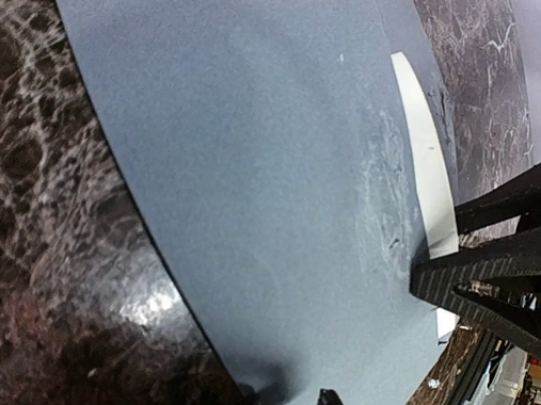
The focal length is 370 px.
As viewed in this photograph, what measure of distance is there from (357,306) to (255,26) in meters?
0.093

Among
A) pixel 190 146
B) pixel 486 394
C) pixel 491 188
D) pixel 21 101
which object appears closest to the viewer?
pixel 21 101

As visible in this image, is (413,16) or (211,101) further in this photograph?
(413,16)

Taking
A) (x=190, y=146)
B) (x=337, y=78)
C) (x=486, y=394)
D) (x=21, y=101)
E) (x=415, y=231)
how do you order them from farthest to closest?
(x=486, y=394) > (x=415, y=231) > (x=337, y=78) > (x=190, y=146) > (x=21, y=101)

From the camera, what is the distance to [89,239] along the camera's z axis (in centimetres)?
6.3

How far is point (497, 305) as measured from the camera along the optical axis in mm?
118

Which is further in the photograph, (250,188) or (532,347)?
(532,347)

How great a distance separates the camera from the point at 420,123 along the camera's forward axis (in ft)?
0.458

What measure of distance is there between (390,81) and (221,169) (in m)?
0.080

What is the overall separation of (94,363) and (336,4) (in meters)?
0.120

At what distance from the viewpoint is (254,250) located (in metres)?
0.089

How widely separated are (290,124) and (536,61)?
0.499 meters

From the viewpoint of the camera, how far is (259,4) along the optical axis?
86mm

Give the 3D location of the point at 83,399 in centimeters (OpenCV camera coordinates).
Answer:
(-3.9, 4.0, 6.1)

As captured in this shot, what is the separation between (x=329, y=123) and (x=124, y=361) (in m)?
0.083

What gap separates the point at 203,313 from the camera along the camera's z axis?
0.263ft

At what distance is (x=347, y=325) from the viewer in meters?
0.115

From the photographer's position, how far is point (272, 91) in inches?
3.53

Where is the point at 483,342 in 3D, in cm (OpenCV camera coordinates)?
(19.3, 12.7, 27.7)

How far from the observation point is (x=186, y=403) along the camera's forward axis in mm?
78

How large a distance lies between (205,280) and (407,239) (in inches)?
3.52

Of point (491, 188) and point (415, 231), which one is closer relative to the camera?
point (415, 231)

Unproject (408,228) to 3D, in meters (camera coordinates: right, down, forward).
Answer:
(0.054, 0.010, 0.138)
